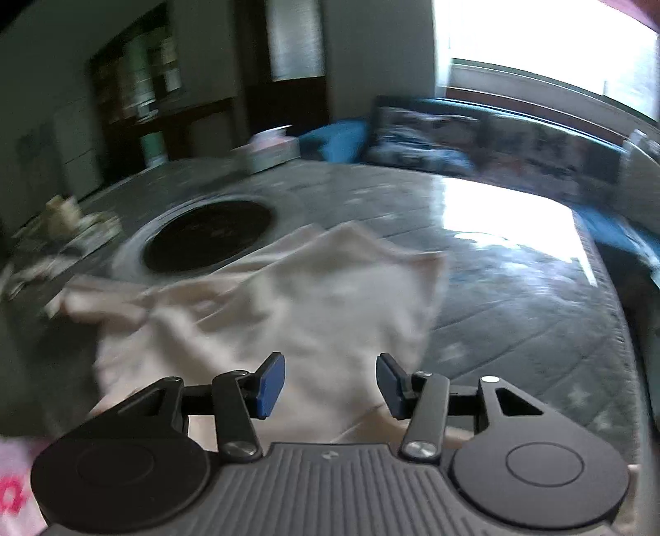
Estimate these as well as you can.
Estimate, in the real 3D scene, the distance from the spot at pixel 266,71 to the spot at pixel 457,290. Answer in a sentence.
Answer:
Taking depth into account, the spot at pixel 266,71 and the spot at pixel 457,290 are 2.84m apart.
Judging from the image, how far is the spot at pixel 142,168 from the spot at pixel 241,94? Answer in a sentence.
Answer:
The 3D distance between the spot at pixel 142,168 and the spot at pixel 241,94 comes to 2.44m.
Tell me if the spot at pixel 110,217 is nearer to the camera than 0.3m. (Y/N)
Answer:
N
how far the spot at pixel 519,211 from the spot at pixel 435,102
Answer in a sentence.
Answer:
As the crow flies, the spot at pixel 519,211 to the spot at pixel 435,102 is 1.52m.
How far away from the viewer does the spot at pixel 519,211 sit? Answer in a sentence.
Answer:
The spot at pixel 519,211 appears at a camera distance of 0.45m.
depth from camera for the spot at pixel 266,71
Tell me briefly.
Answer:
The spot at pixel 266,71 is at a depth of 2.26m.
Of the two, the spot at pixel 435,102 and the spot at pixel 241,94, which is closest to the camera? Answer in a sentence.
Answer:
Looking at the spot at pixel 435,102 and the spot at pixel 241,94, what sits nearer the lens is the spot at pixel 435,102.
